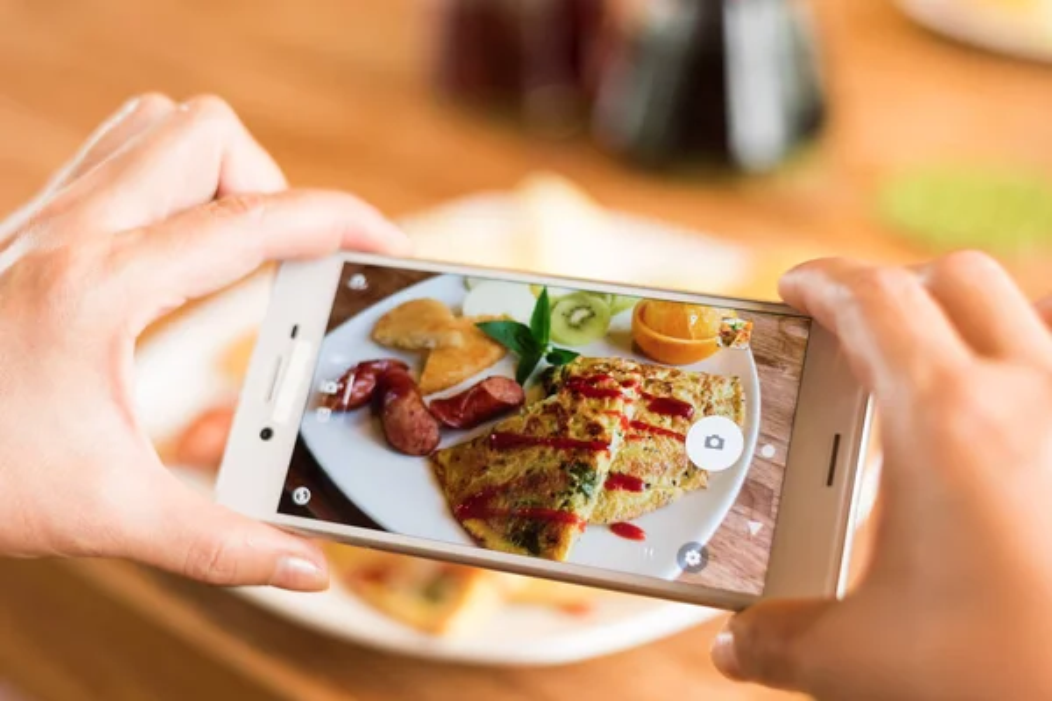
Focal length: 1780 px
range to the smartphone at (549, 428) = 413 mm
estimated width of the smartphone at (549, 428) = 68 mm
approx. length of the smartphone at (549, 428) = 143 mm
